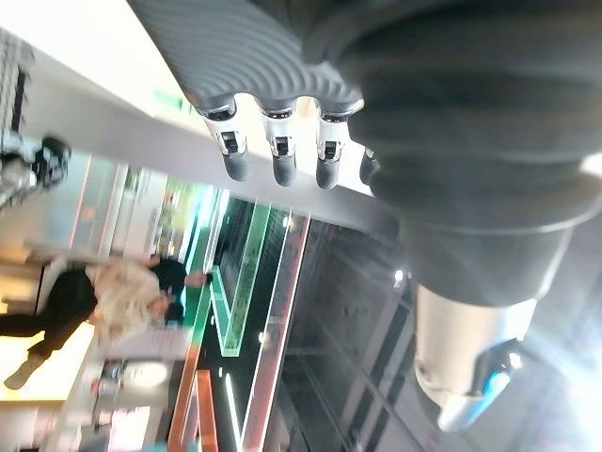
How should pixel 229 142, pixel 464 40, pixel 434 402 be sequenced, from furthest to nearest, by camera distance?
pixel 229 142
pixel 434 402
pixel 464 40

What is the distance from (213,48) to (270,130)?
0.086 m

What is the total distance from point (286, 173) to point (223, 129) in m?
0.063

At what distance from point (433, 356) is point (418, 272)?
0.035 metres

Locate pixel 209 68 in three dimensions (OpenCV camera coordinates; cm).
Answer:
(-2.8, -4.8, 8.2)

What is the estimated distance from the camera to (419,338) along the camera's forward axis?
103 mm

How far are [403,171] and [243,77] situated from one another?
5.3 cm

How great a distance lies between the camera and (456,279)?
7.7cm

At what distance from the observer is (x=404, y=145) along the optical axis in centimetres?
6.2

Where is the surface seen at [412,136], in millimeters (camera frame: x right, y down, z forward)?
(20, -21, 60)

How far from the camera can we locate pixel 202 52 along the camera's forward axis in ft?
0.252

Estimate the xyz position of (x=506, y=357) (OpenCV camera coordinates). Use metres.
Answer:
(0.059, 0.035, 0.092)

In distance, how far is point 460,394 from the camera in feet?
0.341

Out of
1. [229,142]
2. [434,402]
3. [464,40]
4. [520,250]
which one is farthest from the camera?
[229,142]

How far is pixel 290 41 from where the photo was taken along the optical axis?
0.069 meters

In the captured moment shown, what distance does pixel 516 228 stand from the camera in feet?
0.207

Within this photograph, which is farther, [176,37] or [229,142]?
[229,142]

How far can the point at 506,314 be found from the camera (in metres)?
0.080

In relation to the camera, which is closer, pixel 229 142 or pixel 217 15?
pixel 217 15

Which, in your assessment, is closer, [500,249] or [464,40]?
[464,40]

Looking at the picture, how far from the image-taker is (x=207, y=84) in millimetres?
89

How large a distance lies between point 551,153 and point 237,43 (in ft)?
0.231

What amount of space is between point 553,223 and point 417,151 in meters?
0.032
